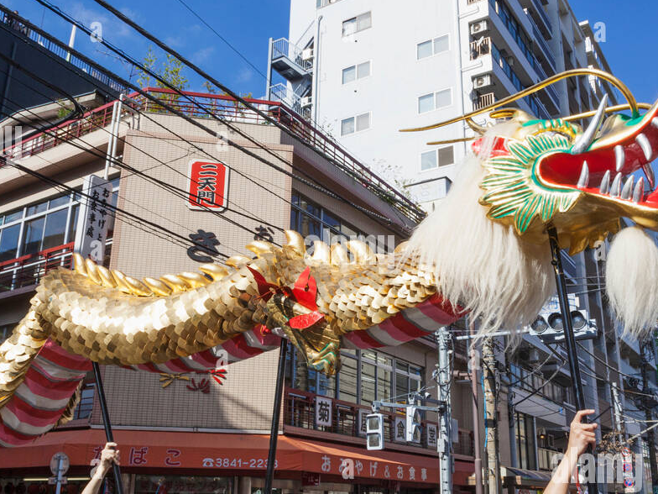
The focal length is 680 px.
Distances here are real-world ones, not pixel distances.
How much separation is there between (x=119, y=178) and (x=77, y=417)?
570 cm

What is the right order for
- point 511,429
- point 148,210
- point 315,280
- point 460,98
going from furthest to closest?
point 460,98 > point 511,429 > point 148,210 > point 315,280

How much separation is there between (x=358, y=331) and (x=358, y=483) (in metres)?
15.9

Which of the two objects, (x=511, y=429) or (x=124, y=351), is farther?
(x=511, y=429)

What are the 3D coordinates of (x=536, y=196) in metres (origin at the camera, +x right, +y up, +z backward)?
(0.88, 0.21, -2.85)

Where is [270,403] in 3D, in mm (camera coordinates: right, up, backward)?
(-1298, -3493, -14952)

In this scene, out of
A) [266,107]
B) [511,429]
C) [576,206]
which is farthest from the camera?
[511,429]

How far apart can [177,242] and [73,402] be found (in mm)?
11016

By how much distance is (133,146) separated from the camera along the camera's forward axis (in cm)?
1481

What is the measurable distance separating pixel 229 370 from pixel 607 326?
99.4ft

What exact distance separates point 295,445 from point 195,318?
36.8ft

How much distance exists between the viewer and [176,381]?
46.8ft

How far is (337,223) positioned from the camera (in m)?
19.2

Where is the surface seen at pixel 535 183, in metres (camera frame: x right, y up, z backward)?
(0.88, 0.27, -2.88)

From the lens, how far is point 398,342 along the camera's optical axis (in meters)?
3.40

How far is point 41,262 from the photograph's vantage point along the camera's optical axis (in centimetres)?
1679

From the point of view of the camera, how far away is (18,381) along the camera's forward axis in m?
4.12

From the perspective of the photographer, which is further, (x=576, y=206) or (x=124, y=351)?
(x=124, y=351)

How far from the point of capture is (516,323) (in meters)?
3.06

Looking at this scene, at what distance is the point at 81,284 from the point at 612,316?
2938 mm

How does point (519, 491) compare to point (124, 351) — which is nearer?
point (124, 351)

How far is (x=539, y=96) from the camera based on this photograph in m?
32.6

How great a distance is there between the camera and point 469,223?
2.97 m
